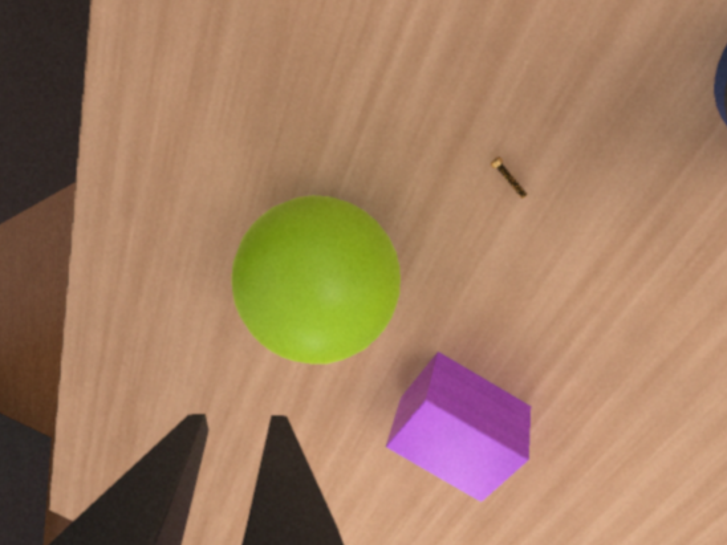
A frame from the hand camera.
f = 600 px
Determine whether the bolt located at <508, 177> is positioned farther from the camera than the point at <102, 146>.
1. No 2. Yes
=> 1
Determine whether the ball located at <316, 280> is positioned farther from the camera than the point at <492, 379>.
1. Yes 2. No
=> 2
Determine whether the point at <219, 150> is positioned farther from the camera than the point at <345, 377>.
1. No 2. Yes
=> 1
Determine whether the point at <699, 451> is positioned farther from the camera than the point at <426, 540>.
1. No 2. Yes
=> 1
How far away does the block located at <461, 427> sit from the point where this was shot?
1. 55.9 cm 2. 11.7 cm 3. 25.6 cm
=> 3
Where along the depth axis is the point at <121, 173>, counting from the camera?
1. 27.9 cm 2. 15.5 cm
=> 1
